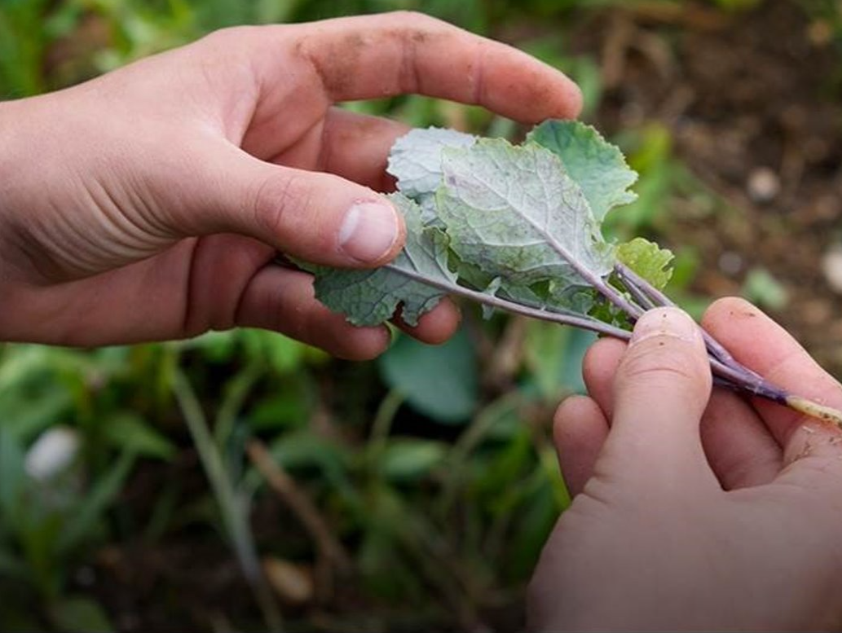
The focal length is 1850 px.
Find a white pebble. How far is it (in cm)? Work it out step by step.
Pixel: (51, 453)
Edges: (28, 474), (75, 431)
Apparent size = √((75 − 28)² + (474 − 431)²) = 64 px
Real size ≈ 2.7 cm
Depth = focal length × real size / apparent size = 1850 × 2.7 / 64 = 78.0 cm
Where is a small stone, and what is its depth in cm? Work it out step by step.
Pixel: (288, 580)
Edges: (263, 559), (311, 599)
Apparent size = √((311 − 263)² + (599 − 559)²) = 62 px
Real size ≈ 2.6 cm
Depth = focal length × real size / apparent size = 1850 × 2.6 / 62 = 77.6 cm
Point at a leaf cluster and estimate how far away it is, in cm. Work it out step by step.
Pixel: (502, 229)
Edges: (307, 267), (633, 199)
Apparent size = √((633 − 307)² + (267 − 199)²) = 333 px
Real size ≈ 10.4 cm
Depth = focal length × real size / apparent size = 1850 × 10.4 / 333 = 57.8 cm
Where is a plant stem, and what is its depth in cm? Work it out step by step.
Pixel: (517, 307)
Edges: (384, 267), (628, 336)
Apparent size = √((628 − 384)² + (336 − 267)²) = 254 px
Real size ≈ 7.9 cm
Depth = focal length × real size / apparent size = 1850 × 7.9 / 254 = 57.5 cm
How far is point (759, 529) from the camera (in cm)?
49.7
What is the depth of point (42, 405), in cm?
79.1
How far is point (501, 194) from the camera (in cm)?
57.3
